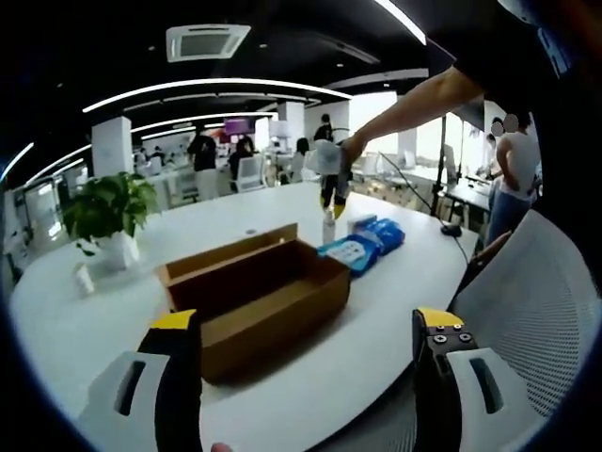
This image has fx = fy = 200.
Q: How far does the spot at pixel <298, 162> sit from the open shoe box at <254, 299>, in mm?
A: 3034
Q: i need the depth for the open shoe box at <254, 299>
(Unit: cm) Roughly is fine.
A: 37
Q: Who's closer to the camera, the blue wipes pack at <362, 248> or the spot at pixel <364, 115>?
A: blue wipes pack at <362, 248>
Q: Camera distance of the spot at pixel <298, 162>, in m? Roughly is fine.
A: 3.17
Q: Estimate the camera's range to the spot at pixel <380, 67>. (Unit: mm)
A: 3216
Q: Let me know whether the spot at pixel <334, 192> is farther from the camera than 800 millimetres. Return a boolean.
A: False
